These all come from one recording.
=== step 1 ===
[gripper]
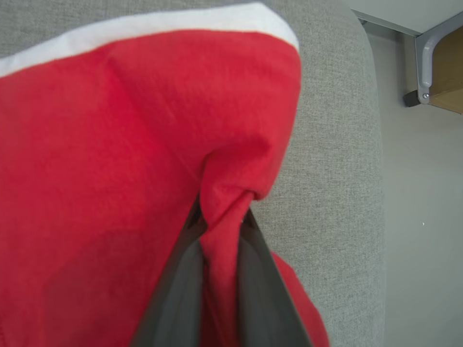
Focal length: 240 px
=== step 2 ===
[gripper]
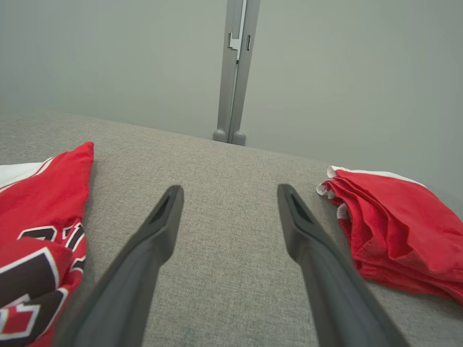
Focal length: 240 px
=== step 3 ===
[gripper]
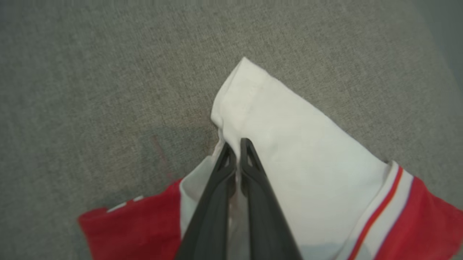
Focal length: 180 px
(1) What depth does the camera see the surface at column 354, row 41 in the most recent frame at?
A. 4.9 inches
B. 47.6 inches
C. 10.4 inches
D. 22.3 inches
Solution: A. 4.9 inches
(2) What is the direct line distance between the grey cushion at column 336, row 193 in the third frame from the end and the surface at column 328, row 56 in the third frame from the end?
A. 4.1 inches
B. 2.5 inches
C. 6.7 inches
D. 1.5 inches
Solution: A. 4.1 inches
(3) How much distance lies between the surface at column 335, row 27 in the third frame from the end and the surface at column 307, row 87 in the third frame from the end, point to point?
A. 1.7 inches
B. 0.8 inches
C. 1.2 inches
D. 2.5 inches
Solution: D. 2.5 inches
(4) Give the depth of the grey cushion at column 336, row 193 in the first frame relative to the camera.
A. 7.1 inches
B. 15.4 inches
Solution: A. 7.1 inches
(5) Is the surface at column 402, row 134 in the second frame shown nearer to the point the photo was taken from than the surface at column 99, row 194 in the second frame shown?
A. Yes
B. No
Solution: B. No
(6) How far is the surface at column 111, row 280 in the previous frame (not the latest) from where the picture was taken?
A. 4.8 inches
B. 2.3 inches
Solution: B. 2.3 inches
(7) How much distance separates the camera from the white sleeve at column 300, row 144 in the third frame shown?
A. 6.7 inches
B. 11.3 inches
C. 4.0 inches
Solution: C. 4.0 inches
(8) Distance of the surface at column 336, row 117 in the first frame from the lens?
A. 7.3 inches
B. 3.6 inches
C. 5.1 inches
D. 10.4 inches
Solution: A. 7.3 inches
